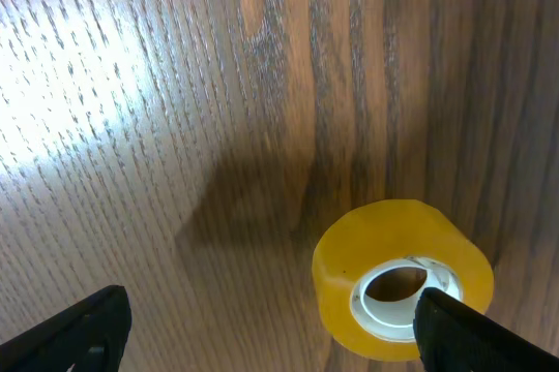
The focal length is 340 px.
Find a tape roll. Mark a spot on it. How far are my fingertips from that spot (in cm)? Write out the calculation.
Where the fingertips would meet: pixel (266, 305), depth ≈ 9.5 cm
Tape roll: pixel (394, 234), depth ≈ 10.2 cm
Ahead = object depth - fingertip depth = 10.2 - 9.5 = 0.7 cm
Right of the fingertips ≈ 3.9 cm
Down from the fingertips ≈ -1.9 cm
Distance = √(ahead² + right² + down²) = √(0.7² + 3.9² + (-1.9)²) = 4.4 cm
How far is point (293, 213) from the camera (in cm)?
11.3
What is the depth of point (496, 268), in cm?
12.4
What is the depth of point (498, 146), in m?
0.10
